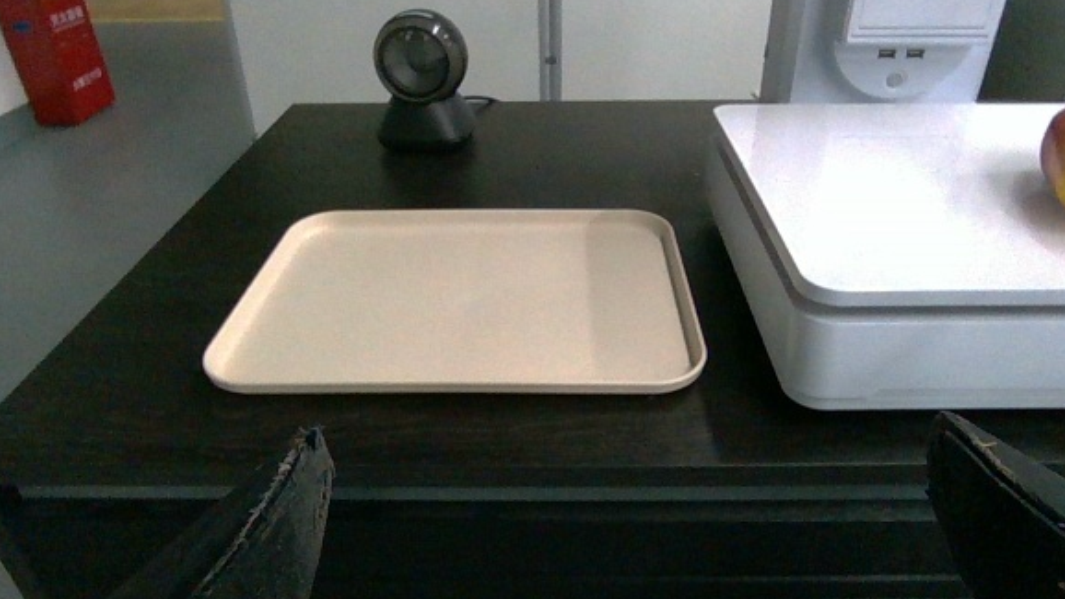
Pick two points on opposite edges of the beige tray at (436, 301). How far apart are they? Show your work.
Real span: about 29.8 cm
Edge pixels: (240, 301), (690, 301)
Span in pixels = 690 - 240 = 450 px
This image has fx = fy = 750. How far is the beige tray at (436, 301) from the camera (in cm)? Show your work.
Distance from the camera = focal length * real span / span in pixels = 750 * 29.8 / 450 = 49.7 cm
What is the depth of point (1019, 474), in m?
0.08
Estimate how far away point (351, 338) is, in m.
0.47
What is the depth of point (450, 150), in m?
0.75
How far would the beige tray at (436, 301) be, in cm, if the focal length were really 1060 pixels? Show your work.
Distance from the camera = focal length * real span / span in pixels = 1060 * 29.8 / 450 = 70.2 cm
